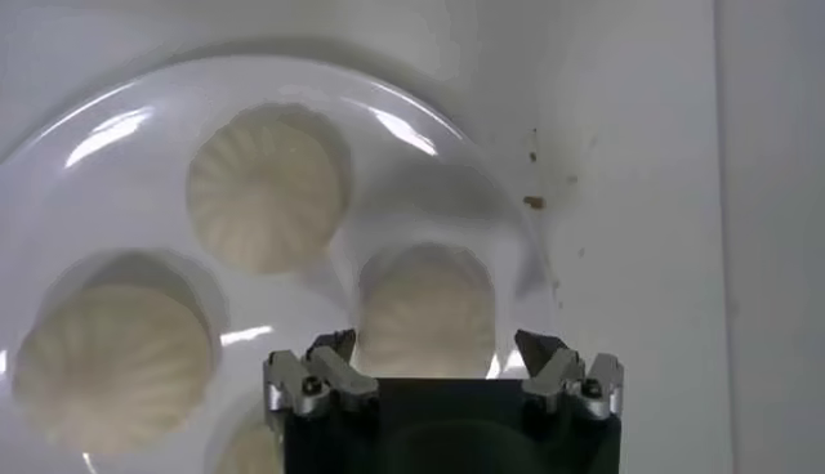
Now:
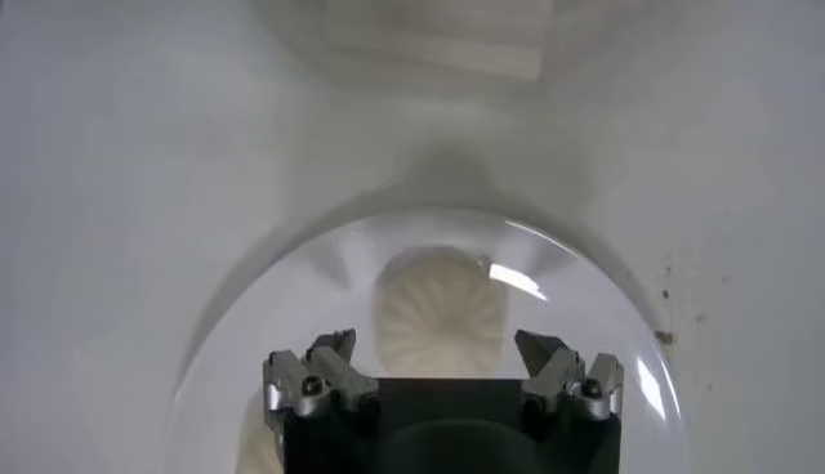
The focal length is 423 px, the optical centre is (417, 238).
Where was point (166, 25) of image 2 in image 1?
out of view
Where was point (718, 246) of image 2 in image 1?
[585, 104]
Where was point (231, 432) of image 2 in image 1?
[14, 337]
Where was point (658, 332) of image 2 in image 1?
[527, 198]
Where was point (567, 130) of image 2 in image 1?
out of view
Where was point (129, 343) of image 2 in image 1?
out of view
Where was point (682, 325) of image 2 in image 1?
[553, 188]
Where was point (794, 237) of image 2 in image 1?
[661, 92]
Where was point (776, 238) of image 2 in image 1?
[644, 94]
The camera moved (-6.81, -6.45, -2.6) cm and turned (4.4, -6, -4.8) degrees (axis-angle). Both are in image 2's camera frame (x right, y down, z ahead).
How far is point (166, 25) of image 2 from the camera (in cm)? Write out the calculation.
In image 1: out of view, so can't triangulate
Depth ≈ 27.5 cm
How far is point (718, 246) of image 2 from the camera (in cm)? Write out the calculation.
In image 1: (585, 104)
Lens distortion: small
Corrected for the turn = (585, 104) rotated by (-4.4, 6, 4.8) degrees = (644, 150)
Disparity in y = 150 - 246 = -96 px
Pixels from centre = 150 - 238 = -88 px
Depth = (focal length * move down - pixels from centre * move ahead) / disparity = (423 * (-6.45) - (-88) * (-2.6)) / (-96) = (-2728.35 - 228.8) / (-96) = -2957.15 / (-96) = 30.8 cm
